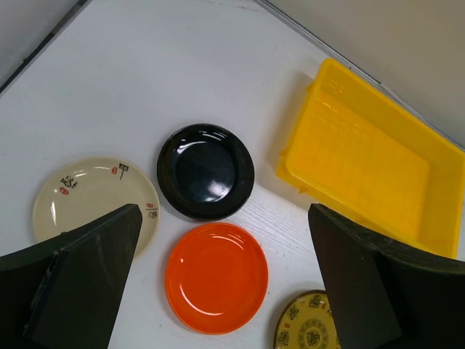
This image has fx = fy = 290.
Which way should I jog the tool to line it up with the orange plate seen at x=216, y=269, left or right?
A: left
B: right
A
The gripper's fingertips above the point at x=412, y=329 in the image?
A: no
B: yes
B
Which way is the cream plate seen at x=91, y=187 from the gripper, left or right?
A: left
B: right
A
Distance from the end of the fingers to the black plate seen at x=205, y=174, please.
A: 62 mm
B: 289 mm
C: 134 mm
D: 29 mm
B
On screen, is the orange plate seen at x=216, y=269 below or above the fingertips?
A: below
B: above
A
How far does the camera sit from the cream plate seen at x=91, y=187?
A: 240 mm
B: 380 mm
B
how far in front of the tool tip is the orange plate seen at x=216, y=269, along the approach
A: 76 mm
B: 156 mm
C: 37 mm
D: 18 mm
A
